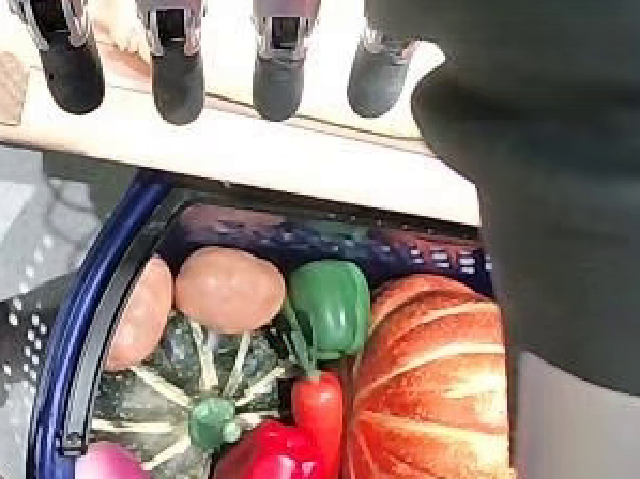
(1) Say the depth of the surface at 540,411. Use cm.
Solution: 6.8 cm
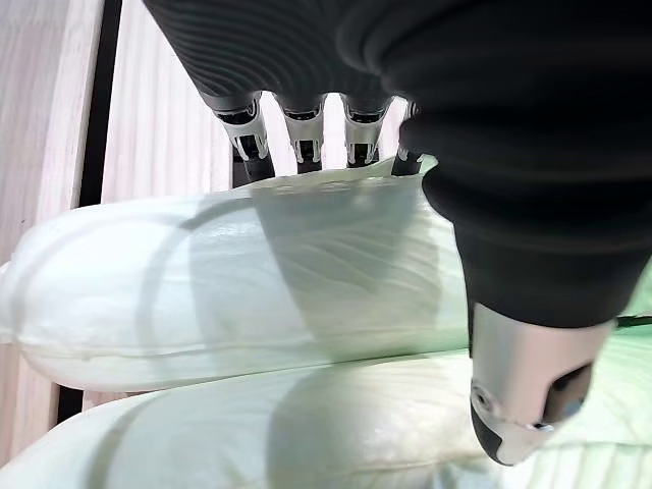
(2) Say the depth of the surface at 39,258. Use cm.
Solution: 11.1 cm
